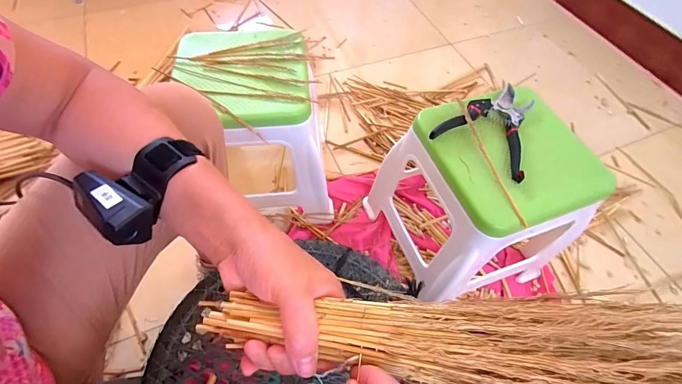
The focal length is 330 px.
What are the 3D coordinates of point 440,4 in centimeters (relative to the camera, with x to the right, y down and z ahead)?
(40.8, -76.9, 136.6)

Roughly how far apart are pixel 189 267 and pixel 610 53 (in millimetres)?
1484

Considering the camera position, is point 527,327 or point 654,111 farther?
point 654,111

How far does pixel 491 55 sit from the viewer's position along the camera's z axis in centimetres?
118.3

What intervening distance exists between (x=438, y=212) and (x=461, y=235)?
32.8 centimetres

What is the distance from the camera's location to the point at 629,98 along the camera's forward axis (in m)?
1.058

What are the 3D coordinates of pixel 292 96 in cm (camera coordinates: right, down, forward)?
(-8.2, -16.0, 56.0)

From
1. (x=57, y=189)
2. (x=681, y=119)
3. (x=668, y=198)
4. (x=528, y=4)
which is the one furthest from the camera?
(x=528, y=4)

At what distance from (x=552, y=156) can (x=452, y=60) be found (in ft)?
2.484

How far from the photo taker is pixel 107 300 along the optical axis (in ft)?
1.247

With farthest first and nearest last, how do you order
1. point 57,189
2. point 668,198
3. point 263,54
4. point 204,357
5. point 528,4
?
point 528,4 → point 668,198 → point 263,54 → point 204,357 → point 57,189

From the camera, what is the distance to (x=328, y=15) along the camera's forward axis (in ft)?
4.178

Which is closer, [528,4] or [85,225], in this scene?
[85,225]

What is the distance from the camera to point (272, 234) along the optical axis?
25.2 centimetres

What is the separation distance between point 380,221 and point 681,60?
113.6cm

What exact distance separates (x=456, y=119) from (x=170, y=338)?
511 millimetres

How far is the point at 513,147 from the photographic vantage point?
1.641 ft

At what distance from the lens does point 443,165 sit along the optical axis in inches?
19.59

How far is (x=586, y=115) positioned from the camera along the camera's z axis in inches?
41.05

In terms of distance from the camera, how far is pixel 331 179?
850 mm

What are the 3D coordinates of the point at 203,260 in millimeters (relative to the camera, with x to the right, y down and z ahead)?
(-270, 134, 655)

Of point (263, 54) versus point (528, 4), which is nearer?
point (263, 54)

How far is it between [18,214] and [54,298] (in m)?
0.093
